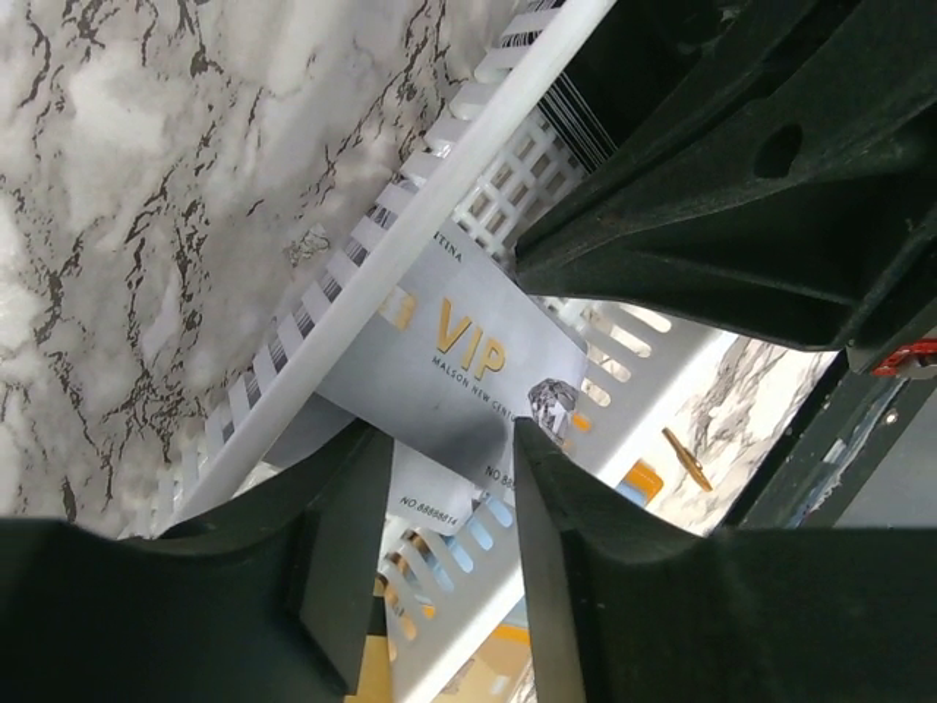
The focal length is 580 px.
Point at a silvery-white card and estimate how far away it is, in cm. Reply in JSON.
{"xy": [460, 355], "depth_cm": 15.2}
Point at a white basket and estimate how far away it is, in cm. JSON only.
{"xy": [492, 147], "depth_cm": 10.4}
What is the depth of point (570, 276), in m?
0.15
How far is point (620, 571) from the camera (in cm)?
4.1
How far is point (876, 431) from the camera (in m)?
0.37
